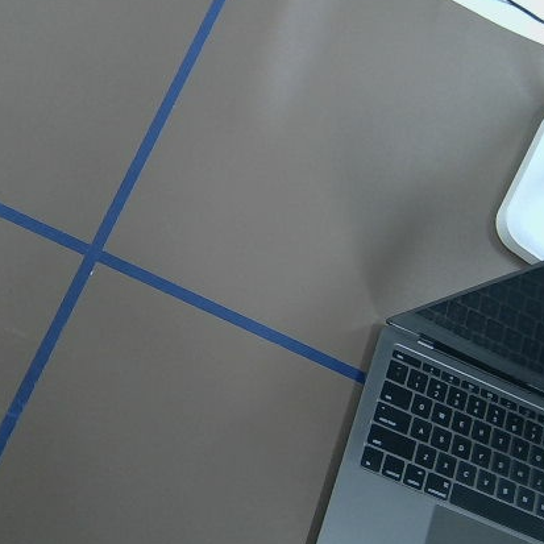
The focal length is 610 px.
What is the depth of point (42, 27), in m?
0.524
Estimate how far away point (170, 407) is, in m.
0.476
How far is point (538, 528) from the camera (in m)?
0.506
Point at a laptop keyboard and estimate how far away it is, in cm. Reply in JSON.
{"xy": [451, 439], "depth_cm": 50.9}
